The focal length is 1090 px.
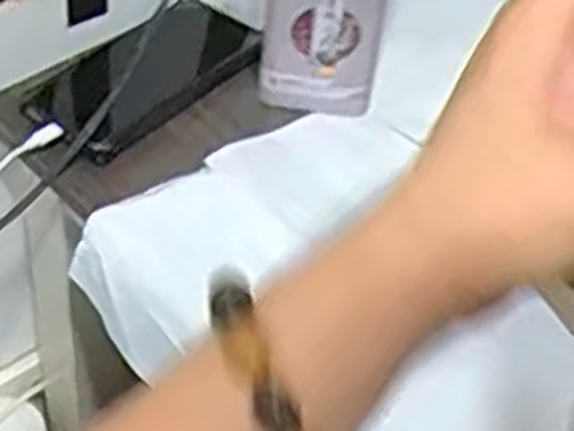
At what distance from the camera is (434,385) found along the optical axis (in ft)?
1.893

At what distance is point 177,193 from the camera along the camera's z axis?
67.6 cm

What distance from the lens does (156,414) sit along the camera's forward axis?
0.332 metres

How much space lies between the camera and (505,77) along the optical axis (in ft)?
1.029

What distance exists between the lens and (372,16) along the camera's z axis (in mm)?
676

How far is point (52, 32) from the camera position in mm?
739

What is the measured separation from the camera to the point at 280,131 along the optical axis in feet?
2.325

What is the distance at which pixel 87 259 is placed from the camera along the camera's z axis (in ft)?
2.158

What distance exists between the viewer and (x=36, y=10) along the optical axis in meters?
0.721
